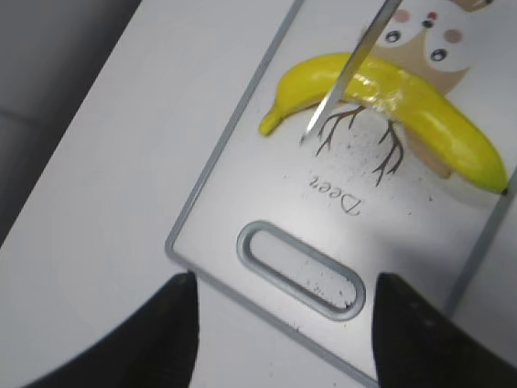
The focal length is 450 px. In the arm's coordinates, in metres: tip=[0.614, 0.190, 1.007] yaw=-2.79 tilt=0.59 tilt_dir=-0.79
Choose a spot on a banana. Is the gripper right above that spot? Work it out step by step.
Banana: pixel (381, 86)
Going straight down, the gripper lands at: (362, 281)
Offset right in the image ≈ 0.019 m
Offset up in the image ≈ 0.137 m
Image right, in the arm's axes = (cos(yaw), sin(yaw)) = (cos(-2.79), sin(-2.79)) = (-0.939, -0.344)
Image up, in the arm's axes = (-sin(yaw), cos(yaw)) = (0.344, -0.939)
Move = offset right × image right + offset up × image up = 0.019 × (-0.939, -0.344) + 0.137 × (0.344, -0.939) = (0.029, -0.135) m
Goal = tip + move = (0.614, 0.190) + (0.029, -0.135) = (0.643, 0.055) m
Distance to move = √(0.029² + (-0.135)²) = 0.138 m
Lined up (within 0.02 m)? 0.138 ≥ 0.02, so no
